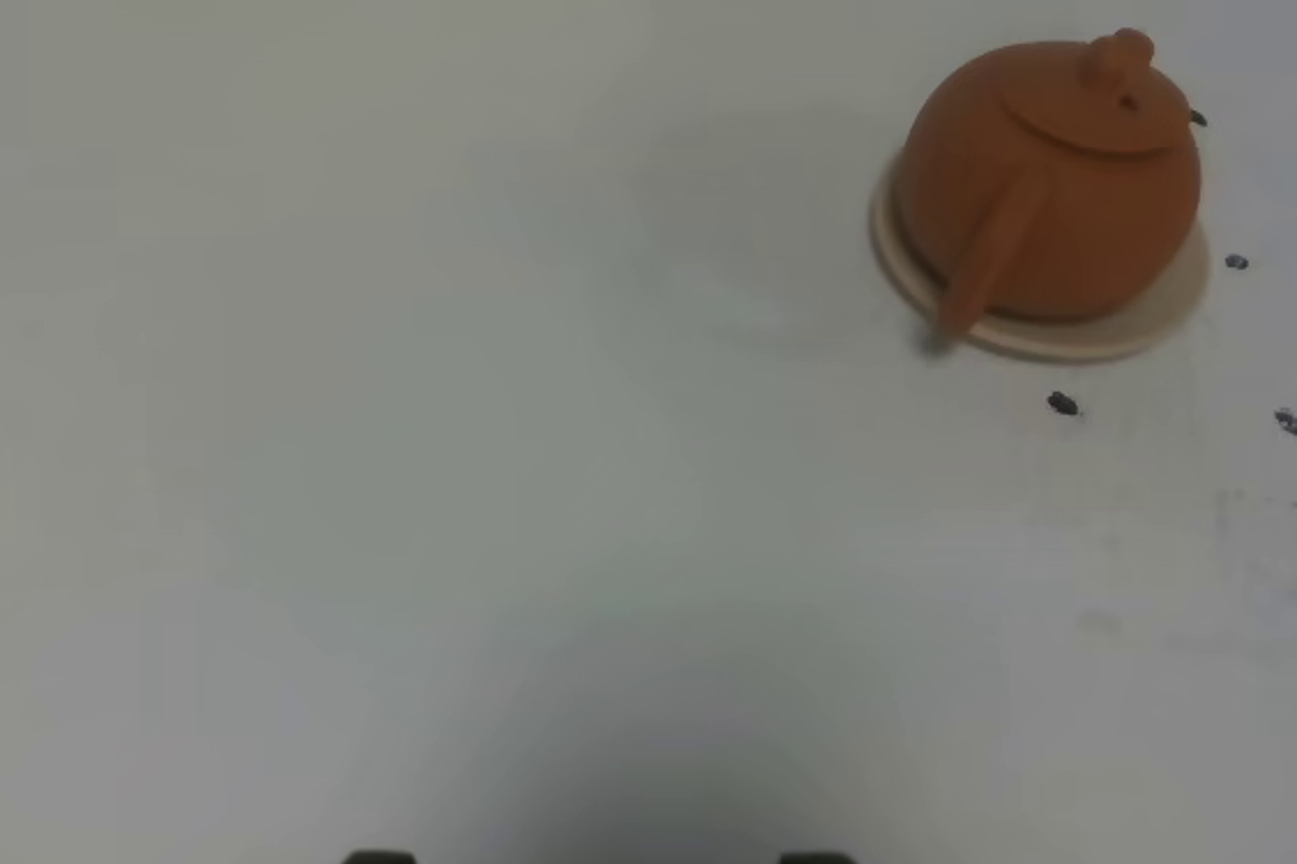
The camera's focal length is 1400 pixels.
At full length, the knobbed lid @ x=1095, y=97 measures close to 5cm.
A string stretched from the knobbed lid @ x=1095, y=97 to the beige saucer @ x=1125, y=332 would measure 8cm.
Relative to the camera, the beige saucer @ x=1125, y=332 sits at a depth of 46cm.
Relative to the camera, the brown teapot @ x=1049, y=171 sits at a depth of 41cm.
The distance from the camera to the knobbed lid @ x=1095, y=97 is 41cm.
